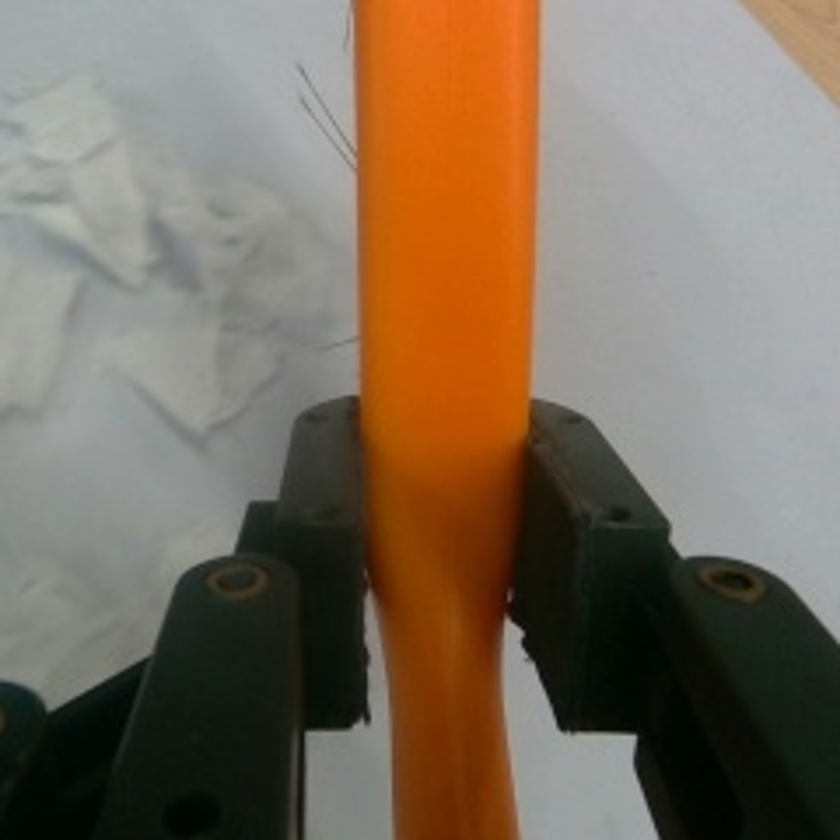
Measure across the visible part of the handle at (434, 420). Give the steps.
Actual size ~ 2.0 cm
Endpoints: (362, 420), (526, 420)
Size in pixels = 526 - 362 = 164 px
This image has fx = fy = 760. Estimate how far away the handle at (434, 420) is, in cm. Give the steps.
Depth = focal length * actual size / size in pixels = 760 * 2.0 / 164 = 9.3 cm
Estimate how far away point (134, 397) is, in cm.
20.9
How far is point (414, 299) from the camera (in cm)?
8.9
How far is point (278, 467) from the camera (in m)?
0.21
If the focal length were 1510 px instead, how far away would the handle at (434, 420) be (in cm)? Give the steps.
Depth = focal length * actual size / size in pixels = 1510 * 2.0 / 164 = 18.4 cm
